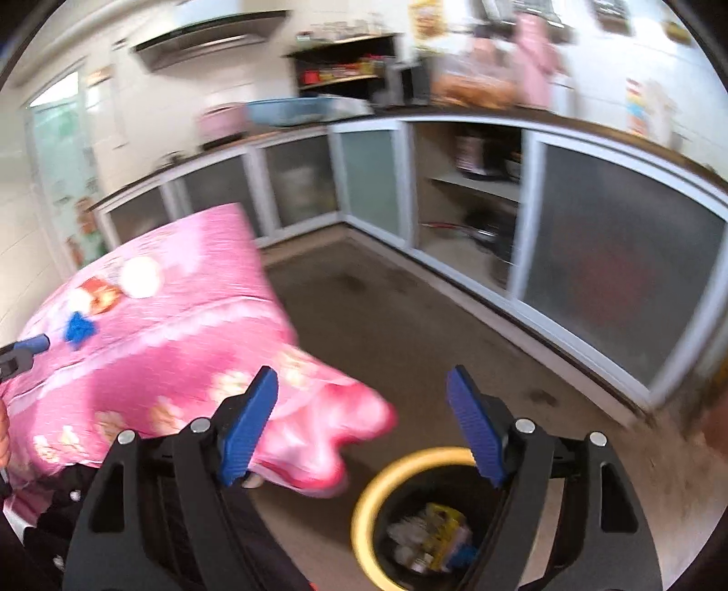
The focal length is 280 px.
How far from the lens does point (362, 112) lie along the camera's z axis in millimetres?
1654

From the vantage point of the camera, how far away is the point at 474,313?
1029mm

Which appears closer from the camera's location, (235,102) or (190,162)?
(190,162)

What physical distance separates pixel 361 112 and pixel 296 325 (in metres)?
1.512

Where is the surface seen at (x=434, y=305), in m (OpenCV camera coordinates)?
(0.288, 0.042, 1.123)

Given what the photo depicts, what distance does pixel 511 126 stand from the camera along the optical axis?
557mm

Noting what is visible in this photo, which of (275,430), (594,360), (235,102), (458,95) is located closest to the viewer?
(275,430)

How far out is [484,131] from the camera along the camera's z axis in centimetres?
91.5

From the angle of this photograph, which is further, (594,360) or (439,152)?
(439,152)

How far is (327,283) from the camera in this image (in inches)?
53.51

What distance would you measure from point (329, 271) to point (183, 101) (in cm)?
157.3

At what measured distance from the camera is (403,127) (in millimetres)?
903

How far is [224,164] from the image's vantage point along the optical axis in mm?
1183

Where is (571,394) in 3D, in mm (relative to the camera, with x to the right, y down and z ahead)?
(660, 315, 669)

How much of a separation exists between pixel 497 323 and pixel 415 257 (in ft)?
1.496

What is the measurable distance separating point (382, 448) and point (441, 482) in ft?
0.876

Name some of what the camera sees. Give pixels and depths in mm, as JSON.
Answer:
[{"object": "yellow-rimmed bin", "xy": [364, 500], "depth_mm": 341}]

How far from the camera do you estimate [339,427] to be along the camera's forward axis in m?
0.424
